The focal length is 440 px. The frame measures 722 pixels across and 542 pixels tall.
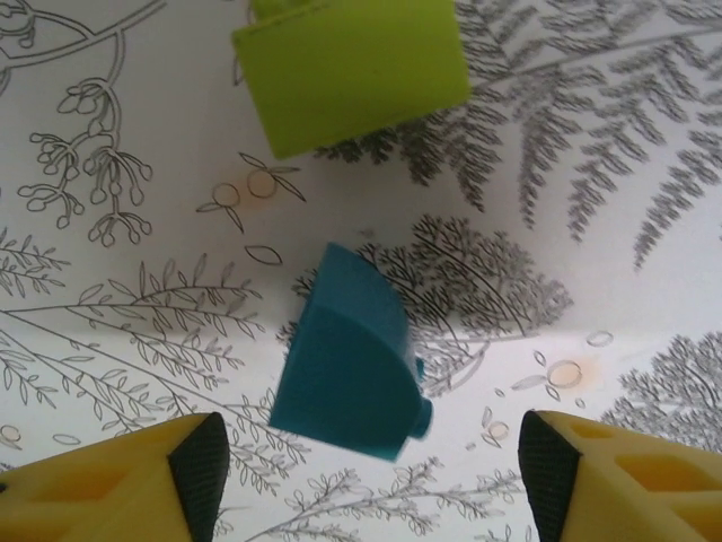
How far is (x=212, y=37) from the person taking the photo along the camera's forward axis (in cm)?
9.0

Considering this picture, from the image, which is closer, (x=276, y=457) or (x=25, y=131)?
(x=25, y=131)

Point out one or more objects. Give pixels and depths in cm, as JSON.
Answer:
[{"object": "lime brick", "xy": [351, 68], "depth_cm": 6.3}, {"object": "floral bench", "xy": [609, 374], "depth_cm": 12.2}]

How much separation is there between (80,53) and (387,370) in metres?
0.092

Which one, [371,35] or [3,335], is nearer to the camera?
[371,35]

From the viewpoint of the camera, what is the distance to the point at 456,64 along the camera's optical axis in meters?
0.063

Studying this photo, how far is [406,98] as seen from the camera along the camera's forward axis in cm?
6.5

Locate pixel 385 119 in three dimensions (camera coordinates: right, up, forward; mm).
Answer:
(3, 23, 66)

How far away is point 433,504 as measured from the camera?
0.467 ft

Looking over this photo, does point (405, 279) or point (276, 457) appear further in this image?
point (276, 457)

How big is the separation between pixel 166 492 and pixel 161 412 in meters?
0.068

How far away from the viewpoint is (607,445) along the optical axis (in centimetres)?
7.2

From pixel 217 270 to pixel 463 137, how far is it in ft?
0.221

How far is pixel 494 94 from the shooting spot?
9.4 cm

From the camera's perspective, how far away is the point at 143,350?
120 millimetres

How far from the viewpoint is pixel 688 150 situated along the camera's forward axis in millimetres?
98

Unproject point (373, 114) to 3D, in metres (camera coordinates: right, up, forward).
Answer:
(0.001, 0.024, 0.066)

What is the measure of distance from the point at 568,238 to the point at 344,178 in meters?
0.056
